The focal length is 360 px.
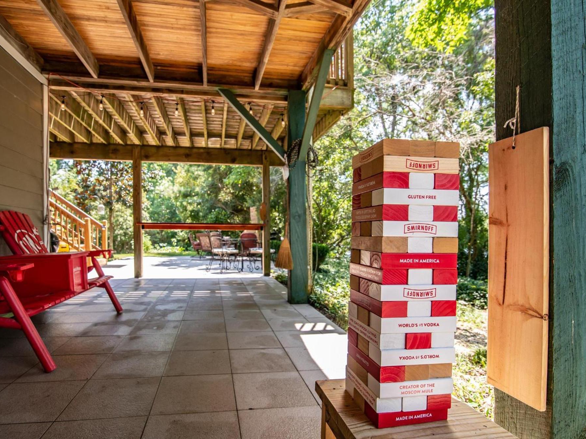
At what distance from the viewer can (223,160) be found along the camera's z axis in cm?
766

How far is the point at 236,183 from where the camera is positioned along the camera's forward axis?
1427 cm

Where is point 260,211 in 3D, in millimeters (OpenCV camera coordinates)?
(-599, -153, 6736)

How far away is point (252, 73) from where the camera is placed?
4.53m

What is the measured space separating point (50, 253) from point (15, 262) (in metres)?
0.26

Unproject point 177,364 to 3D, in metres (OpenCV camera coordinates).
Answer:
(-0.78, 0.98, 2.45)

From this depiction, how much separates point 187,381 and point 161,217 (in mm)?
19829

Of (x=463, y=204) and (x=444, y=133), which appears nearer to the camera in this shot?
(x=444, y=133)

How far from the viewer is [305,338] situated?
3112 mm

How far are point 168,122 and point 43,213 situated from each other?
2.81 metres

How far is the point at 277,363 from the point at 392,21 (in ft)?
32.2

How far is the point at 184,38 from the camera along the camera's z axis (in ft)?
12.2

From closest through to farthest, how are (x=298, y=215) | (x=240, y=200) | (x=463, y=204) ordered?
(x=298, y=215), (x=463, y=204), (x=240, y=200)

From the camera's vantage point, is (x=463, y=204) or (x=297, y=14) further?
(x=463, y=204)

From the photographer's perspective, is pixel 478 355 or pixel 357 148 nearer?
pixel 478 355

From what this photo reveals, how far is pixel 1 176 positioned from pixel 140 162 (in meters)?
3.89

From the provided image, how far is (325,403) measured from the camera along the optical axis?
107 centimetres

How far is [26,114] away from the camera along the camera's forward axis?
3964 mm

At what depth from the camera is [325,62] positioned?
367cm

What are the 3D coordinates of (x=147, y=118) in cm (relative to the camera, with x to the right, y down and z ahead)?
(-243, -170, 613)

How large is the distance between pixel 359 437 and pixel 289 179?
410cm

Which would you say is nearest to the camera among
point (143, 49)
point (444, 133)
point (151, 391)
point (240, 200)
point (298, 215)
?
point (151, 391)

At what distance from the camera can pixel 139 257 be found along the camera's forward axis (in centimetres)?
698
